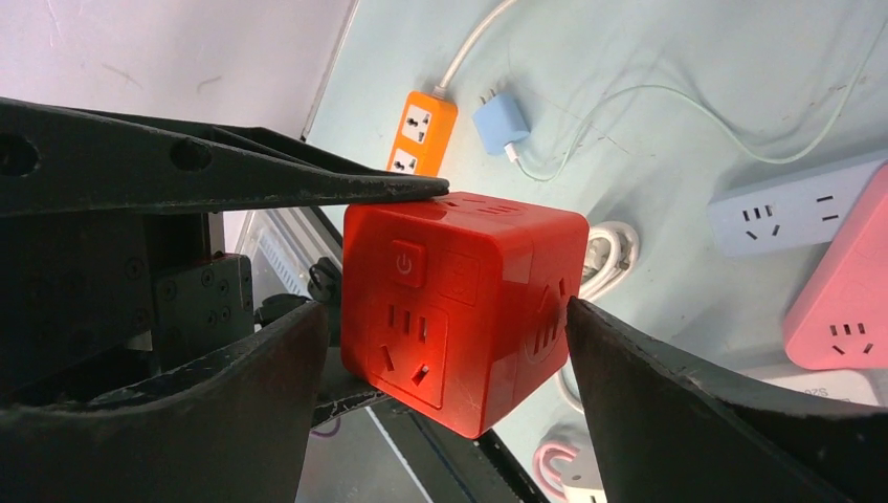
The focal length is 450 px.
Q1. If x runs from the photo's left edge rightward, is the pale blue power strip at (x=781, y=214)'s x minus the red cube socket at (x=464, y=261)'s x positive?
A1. yes

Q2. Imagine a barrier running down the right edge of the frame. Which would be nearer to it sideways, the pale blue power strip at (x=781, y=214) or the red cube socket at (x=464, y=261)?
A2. the pale blue power strip

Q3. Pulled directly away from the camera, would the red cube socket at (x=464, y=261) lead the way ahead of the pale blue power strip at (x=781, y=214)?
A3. no

